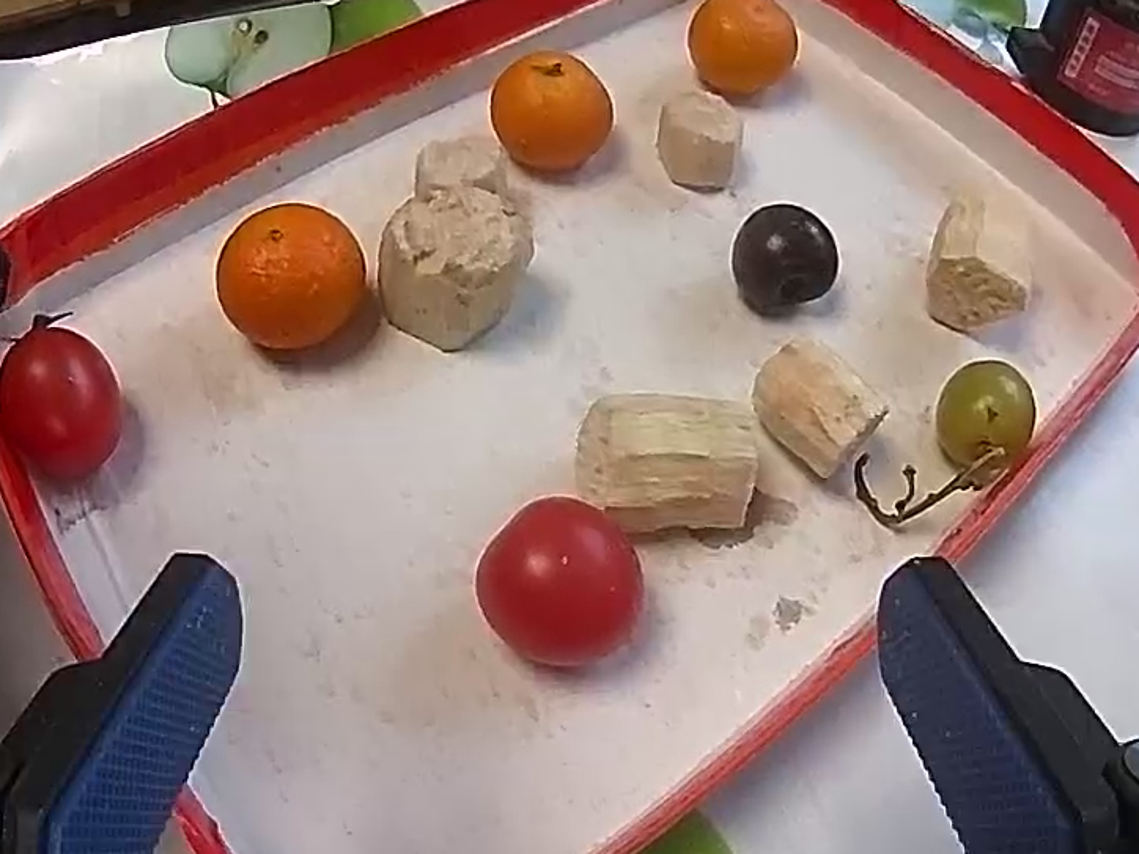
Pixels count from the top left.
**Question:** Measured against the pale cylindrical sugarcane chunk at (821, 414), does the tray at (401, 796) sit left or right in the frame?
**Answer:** Left

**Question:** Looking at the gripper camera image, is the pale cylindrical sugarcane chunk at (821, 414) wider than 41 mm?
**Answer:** No

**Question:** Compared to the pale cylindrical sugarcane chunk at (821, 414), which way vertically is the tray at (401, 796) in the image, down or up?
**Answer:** Down

